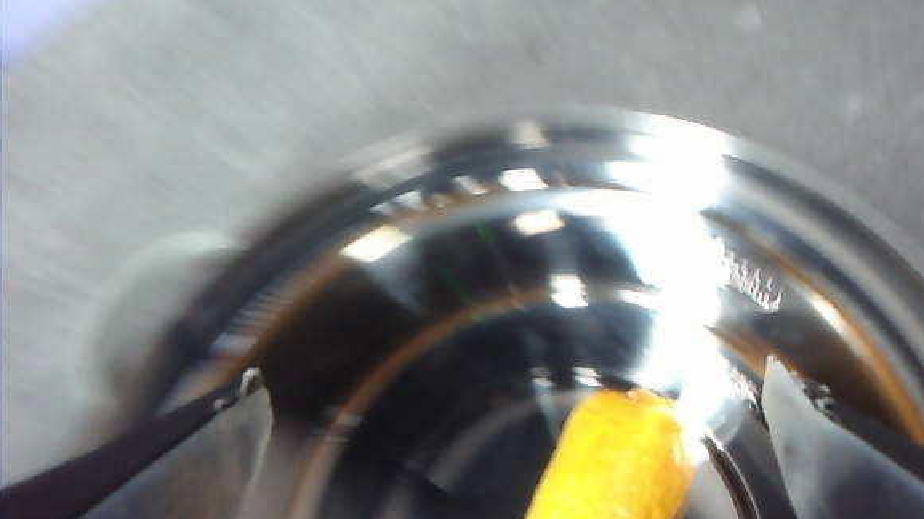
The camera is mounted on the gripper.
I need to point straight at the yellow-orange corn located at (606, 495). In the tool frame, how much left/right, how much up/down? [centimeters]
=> Right by 2.4 cm; down by 6.9 cm.
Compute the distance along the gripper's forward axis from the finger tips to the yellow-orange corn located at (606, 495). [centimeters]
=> Roughly 5.4 cm.
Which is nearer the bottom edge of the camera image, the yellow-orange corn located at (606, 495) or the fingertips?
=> The yellow-orange corn located at (606, 495).
